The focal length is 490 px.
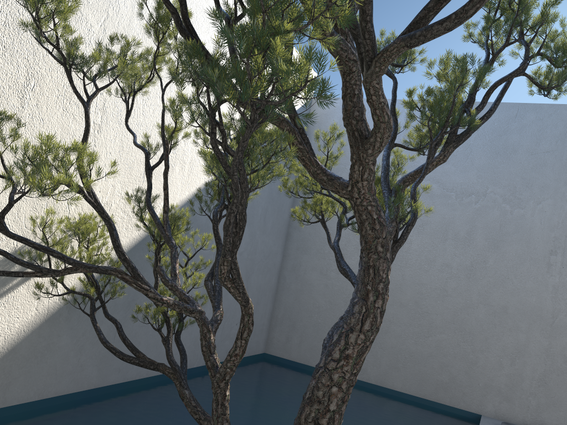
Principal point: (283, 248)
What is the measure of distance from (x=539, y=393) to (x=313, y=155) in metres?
3.33

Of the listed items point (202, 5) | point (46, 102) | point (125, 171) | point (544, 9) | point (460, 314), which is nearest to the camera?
point (544, 9)

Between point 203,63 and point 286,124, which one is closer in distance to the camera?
point 203,63

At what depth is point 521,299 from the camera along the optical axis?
13.7ft

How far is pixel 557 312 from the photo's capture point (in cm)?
406

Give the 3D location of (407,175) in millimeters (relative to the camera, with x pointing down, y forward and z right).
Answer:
(-312, 2093, 531)

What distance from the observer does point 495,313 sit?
425 cm

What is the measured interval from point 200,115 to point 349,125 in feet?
1.79

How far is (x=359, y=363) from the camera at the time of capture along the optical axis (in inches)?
67.9

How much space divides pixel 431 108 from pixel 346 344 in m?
1.01

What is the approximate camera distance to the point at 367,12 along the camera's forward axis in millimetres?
1140

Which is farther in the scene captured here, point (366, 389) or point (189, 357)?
point (366, 389)

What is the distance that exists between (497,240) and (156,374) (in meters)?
3.06

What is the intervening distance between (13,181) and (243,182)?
2.91 feet

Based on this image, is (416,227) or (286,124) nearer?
(286,124)

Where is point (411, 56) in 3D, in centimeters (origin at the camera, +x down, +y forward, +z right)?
(-97, 247, 65)

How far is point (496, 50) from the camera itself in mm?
2140

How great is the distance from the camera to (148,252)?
10.7 ft

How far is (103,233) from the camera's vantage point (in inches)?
104

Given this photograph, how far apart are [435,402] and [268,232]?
219 centimetres

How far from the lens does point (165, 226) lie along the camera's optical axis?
7.10 ft

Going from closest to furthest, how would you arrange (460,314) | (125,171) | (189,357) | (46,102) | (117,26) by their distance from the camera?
(46,102) → (117,26) → (125,171) → (189,357) → (460,314)

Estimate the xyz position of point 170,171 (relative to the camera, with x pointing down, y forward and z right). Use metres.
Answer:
(-0.53, 3.35, -0.77)
